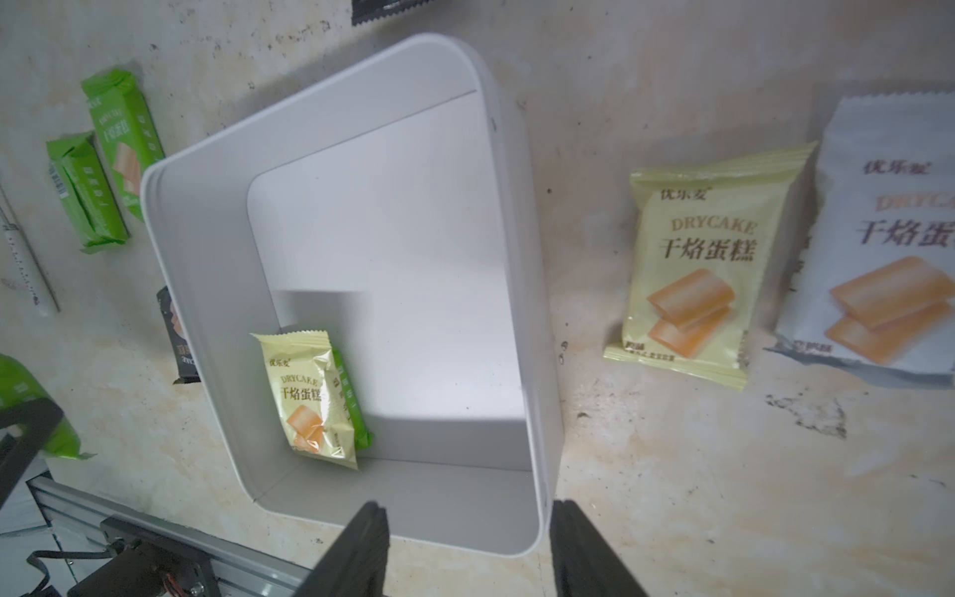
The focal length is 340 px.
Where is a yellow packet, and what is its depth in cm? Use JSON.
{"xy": [309, 398], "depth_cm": 19.4}
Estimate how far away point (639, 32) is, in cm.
12.7
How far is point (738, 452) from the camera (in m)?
0.15
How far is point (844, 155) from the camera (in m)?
0.11
